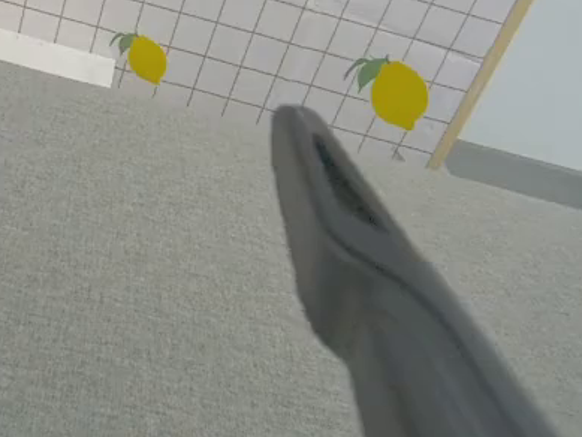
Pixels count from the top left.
Along the camera's viewing axis, point (123,27) is 877 mm out.
Taking depth into account, point (123,27) and point (316,427) are 699 mm apart.
Point (231,68) and point (436,201) sit about 526 mm from each other.
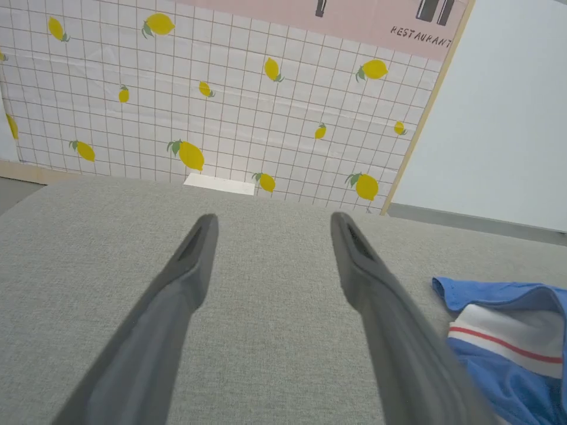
Along the camera's viewing axis, point (101,222) is 318 mm out.
Taking depth into account, the garment at (535,348) and point (101,222) are 444 mm apart.
Point (79,228) and point (557,121) sit about 1457 mm from each other.
